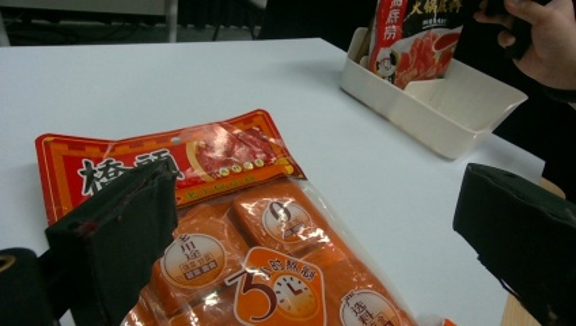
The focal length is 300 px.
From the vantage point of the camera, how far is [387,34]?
400 millimetres

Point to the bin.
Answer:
(442, 112)

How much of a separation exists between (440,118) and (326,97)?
158 millimetres

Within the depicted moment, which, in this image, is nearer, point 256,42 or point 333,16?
point 256,42

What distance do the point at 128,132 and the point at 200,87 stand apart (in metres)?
0.122

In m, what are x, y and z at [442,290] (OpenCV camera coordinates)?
(0.117, 0.096, 0.220)

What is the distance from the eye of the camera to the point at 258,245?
17.9 cm

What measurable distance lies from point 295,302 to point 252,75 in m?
0.341

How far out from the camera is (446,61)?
1.481ft

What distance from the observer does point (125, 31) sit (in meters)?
1.866

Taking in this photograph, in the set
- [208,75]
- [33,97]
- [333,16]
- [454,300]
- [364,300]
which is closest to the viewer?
[364,300]

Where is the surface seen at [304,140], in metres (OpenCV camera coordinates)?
(0.020, -0.025, 0.329)

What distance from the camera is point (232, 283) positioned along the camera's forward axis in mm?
154

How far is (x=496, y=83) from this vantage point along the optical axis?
42.5 centimetres

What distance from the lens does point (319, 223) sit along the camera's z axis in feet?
0.693

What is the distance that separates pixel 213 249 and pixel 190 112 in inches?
7.24

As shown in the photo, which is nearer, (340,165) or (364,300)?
(364,300)

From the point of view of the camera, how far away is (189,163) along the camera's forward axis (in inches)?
9.22
